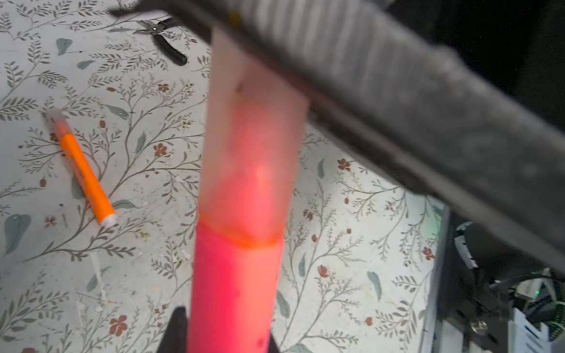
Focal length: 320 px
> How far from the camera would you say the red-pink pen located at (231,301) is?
Maybe 5.6 cm.
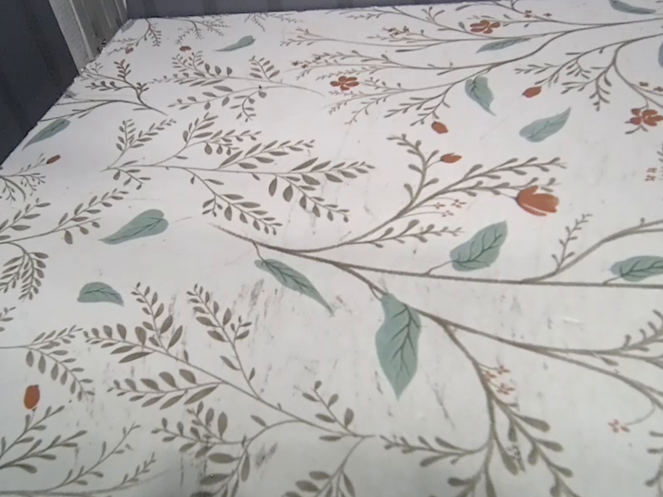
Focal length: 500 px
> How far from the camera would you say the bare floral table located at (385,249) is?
Maybe 21.2 cm.
